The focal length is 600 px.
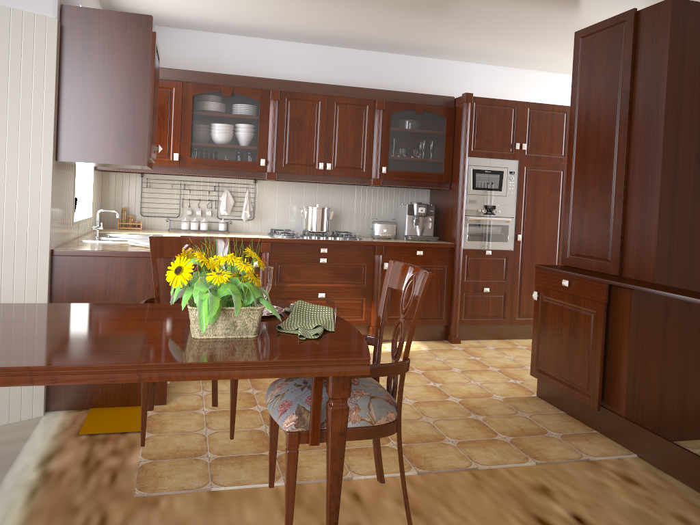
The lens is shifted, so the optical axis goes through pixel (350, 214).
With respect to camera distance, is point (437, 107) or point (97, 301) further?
point (437, 107)

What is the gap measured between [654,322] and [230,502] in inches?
84.4

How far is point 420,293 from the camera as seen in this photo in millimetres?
1730

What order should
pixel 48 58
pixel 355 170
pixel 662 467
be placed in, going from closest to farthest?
pixel 662 467 < pixel 48 58 < pixel 355 170

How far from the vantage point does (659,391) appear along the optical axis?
9.83ft

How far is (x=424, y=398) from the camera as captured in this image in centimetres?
351

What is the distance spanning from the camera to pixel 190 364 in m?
1.35

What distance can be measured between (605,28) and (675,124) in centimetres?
73

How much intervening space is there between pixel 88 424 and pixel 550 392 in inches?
98.4

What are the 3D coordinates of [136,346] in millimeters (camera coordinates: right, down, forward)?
(-520, 321, 1470)

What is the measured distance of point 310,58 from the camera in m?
5.18

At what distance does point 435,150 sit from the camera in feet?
16.5

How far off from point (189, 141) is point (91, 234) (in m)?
0.97

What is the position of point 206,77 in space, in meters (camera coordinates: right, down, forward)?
(-1.08, -1.02, 4.53)

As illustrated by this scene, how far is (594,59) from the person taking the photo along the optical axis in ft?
11.3

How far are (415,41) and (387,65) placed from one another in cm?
49

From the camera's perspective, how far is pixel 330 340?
1631 millimetres

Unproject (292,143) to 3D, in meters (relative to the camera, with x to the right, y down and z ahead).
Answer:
(-0.45, -0.55, 4.70)

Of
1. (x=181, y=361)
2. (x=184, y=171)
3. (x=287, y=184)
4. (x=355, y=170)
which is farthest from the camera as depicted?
(x=287, y=184)

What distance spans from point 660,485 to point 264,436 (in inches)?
68.5

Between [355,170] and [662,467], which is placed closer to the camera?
[662,467]

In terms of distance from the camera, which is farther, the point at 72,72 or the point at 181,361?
the point at 72,72

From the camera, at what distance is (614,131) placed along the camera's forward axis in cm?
324
